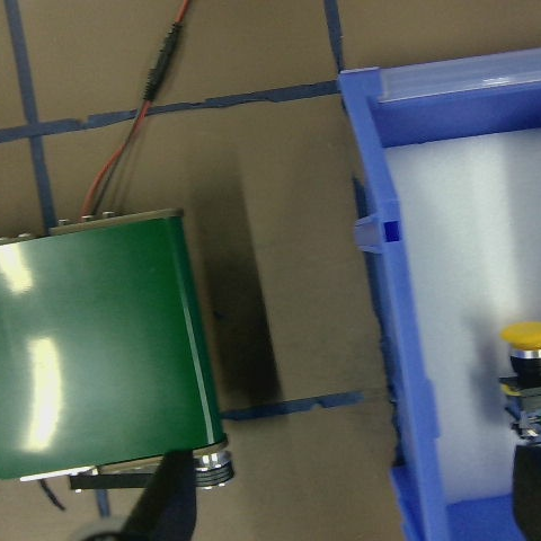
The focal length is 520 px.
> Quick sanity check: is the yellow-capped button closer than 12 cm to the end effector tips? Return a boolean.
False
